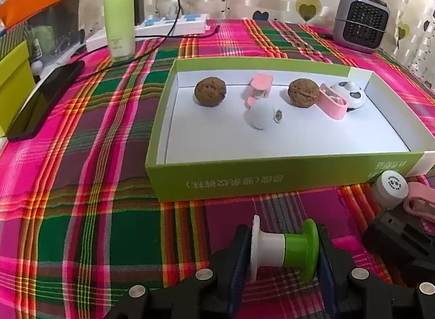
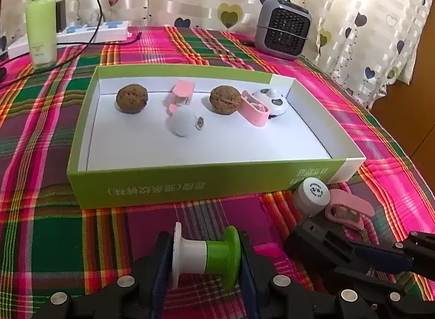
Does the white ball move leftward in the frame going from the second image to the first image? No.
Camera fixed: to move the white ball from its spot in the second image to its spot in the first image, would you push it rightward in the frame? Yes.
